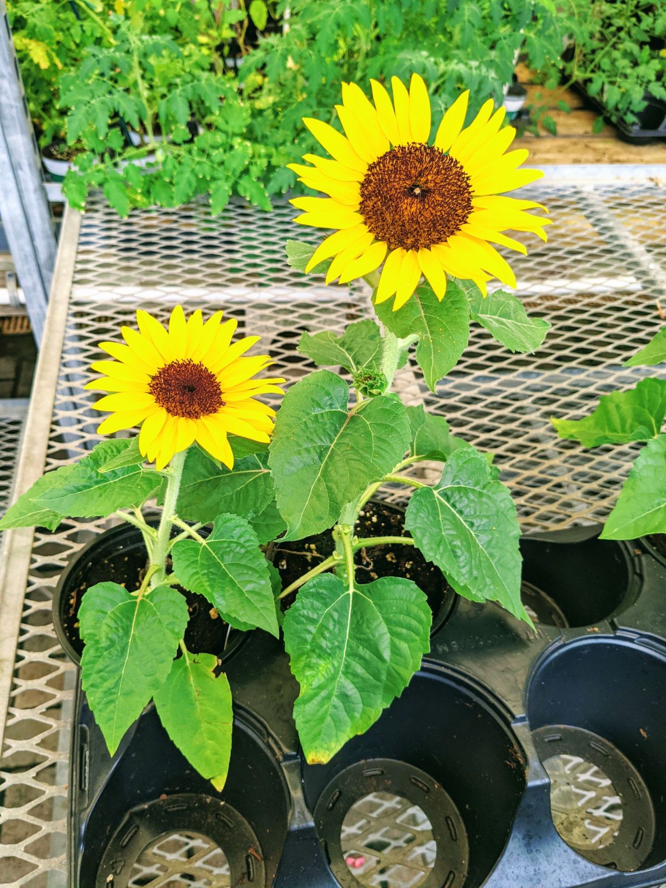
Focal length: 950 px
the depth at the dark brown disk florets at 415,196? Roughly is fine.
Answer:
approx. 46 cm
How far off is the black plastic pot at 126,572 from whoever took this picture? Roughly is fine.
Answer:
approx. 63 cm
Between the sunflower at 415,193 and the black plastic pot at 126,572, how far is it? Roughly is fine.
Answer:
approx. 32 cm
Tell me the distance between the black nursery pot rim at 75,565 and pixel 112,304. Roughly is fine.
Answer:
approx. 33 cm
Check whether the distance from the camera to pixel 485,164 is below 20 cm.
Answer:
no
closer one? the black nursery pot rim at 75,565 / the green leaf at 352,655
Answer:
the green leaf
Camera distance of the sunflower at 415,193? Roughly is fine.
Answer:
approx. 46 cm
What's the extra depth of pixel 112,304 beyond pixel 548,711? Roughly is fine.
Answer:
approx. 21 cm
